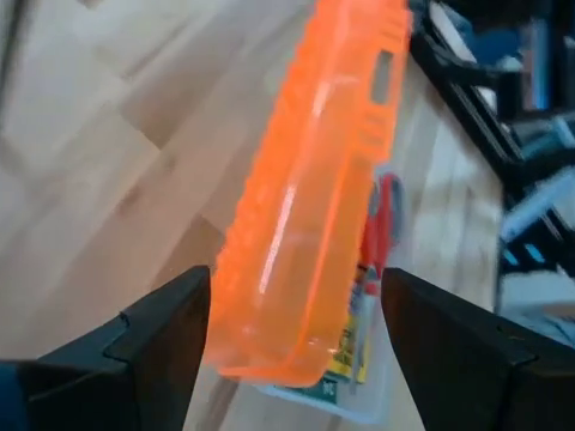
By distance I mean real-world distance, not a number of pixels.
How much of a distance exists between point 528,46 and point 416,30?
319 millimetres

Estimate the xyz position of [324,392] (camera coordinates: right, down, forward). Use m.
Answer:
(0.027, 0.130, 0.286)

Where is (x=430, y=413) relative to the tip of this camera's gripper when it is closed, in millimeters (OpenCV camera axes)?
(26, 22, -26)

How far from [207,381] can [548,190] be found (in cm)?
57.8

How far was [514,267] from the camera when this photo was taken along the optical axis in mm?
785

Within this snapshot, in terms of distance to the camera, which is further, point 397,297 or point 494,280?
point 494,280

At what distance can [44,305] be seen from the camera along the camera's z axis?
19.4 centimetres

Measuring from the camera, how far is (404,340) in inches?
3.71

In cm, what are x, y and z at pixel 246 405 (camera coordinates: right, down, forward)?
(-2.8, 12.7, 25.7)

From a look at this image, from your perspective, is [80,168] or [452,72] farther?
[452,72]

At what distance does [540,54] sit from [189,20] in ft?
0.798

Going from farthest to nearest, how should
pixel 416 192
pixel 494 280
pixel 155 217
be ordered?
pixel 494 280 > pixel 416 192 > pixel 155 217

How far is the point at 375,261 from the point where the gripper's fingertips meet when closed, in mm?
221

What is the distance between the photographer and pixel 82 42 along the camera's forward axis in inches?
9.46

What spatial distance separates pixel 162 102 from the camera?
0.269 metres

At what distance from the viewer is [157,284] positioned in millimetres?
236

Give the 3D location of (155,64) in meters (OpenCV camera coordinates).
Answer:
(-0.095, -0.108, 0.272)

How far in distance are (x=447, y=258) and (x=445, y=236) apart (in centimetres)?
2.7

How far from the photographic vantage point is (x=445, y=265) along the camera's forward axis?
471 mm

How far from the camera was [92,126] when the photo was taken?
23.2 centimetres

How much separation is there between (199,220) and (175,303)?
19.2 cm

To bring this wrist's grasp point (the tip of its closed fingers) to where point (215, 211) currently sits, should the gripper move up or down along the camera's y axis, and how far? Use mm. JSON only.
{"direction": "up", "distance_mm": 23}

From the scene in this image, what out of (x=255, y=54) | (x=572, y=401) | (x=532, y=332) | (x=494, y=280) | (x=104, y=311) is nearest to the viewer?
(x=572, y=401)

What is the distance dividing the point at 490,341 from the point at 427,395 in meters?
0.025

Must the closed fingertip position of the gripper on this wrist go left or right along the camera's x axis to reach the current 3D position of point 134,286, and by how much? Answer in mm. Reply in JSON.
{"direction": "left", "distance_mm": 96}

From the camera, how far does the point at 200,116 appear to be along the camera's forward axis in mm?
288
